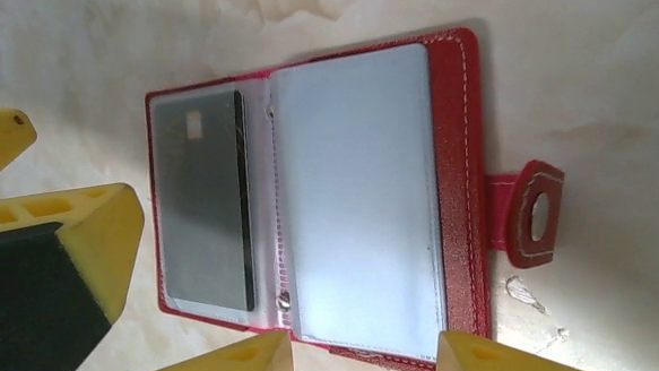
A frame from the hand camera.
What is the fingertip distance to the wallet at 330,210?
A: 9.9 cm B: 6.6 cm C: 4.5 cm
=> B
